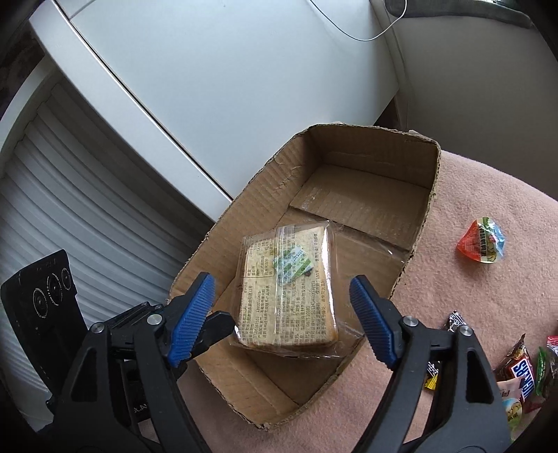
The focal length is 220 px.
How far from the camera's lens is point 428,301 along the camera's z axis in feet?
0.444

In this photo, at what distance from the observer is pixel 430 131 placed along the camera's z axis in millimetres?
554

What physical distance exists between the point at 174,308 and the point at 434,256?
0.196 metres

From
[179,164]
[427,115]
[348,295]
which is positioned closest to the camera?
[348,295]

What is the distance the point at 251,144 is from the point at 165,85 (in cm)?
15.0

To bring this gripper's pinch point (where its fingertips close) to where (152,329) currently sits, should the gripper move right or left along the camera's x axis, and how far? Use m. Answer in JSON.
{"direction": "left", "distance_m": 0.050}

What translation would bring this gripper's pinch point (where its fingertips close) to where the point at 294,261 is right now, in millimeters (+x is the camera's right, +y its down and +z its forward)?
(11, -3, 44)

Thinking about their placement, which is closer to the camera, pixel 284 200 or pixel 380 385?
pixel 380 385

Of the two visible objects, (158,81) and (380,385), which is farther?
(158,81)

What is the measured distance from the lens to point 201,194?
0.264 m

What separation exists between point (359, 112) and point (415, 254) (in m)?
0.394

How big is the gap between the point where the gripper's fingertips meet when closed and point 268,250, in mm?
59

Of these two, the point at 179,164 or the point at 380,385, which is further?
the point at 179,164

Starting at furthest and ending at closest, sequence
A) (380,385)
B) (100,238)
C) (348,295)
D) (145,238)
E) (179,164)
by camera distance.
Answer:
(145,238)
(100,238)
(179,164)
(348,295)
(380,385)

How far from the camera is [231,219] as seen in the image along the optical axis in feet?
0.735

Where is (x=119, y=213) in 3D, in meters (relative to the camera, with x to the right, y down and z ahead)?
(-0.291, -0.013, 0.313)

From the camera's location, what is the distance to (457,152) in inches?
20.35

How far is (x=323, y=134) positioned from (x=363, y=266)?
6.18 inches

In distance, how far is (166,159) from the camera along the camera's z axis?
218 millimetres

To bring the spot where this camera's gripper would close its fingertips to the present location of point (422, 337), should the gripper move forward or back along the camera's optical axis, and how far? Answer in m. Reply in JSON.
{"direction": "back", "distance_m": 0.070}

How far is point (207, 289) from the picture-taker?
4.06 inches

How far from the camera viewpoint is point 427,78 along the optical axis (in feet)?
1.329

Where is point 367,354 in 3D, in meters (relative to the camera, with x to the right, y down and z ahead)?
(0.070, 0.107, 0.136)

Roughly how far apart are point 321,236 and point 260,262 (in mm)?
57

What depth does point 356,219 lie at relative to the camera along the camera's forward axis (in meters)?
0.208

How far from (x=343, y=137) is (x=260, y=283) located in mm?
177

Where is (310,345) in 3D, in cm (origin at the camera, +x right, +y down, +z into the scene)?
(2.2, 8.7, 13.0)
